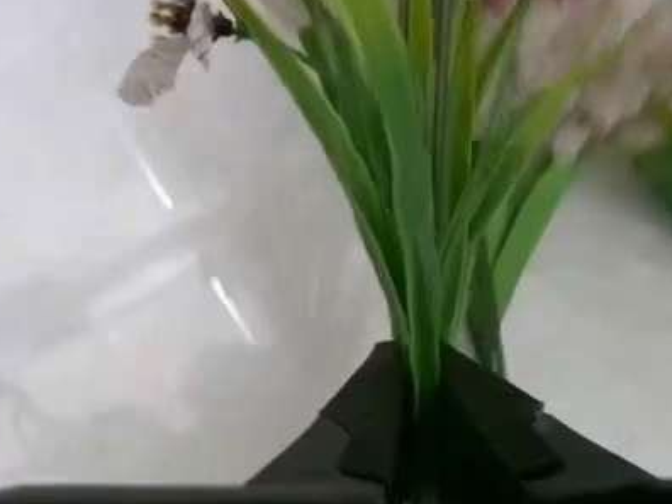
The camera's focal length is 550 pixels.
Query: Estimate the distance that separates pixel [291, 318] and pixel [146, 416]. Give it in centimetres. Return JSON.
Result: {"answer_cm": 5.5}
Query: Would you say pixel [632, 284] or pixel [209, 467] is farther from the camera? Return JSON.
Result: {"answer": "pixel [632, 284]"}
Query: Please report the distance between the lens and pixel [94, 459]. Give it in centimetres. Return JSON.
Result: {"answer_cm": 16.6}
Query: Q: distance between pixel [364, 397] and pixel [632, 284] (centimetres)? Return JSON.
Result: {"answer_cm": 17.5}
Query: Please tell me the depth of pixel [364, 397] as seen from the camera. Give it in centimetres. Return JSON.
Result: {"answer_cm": 7.7}
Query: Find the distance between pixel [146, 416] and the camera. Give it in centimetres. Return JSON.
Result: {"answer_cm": 17.1}
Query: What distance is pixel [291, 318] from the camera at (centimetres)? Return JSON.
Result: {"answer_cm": 18.6}
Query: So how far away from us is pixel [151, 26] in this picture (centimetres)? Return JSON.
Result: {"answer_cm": 20.1}
